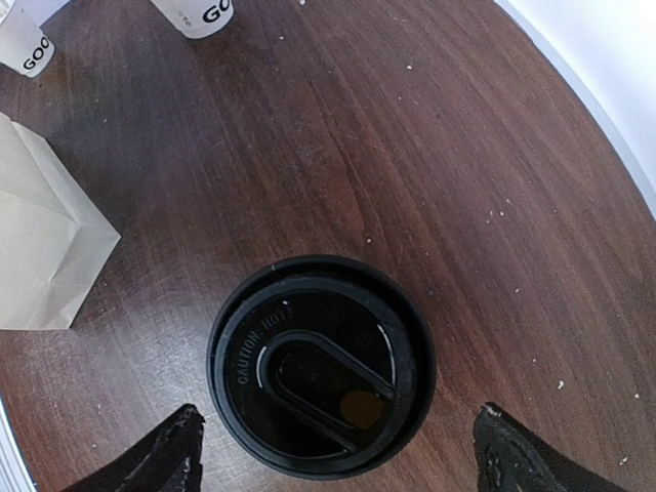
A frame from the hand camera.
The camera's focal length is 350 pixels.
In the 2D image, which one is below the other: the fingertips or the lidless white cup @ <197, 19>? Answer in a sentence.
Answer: The fingertips appear below the lidless white cup @ <197, 19> in the 2D image.
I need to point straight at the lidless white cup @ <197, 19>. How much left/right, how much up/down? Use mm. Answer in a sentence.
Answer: Centering the claw on the lidless white cup @ <197, 19> means moving it 134 mm to the left and 176 mm up.
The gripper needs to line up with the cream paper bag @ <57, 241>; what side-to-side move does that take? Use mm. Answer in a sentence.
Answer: The lateral offset of the cream paper bag from the gripper fingertips is 205 mm to the left.
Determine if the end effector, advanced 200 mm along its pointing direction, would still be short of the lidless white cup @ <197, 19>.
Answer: Yep
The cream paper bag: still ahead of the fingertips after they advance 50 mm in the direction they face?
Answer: Yep
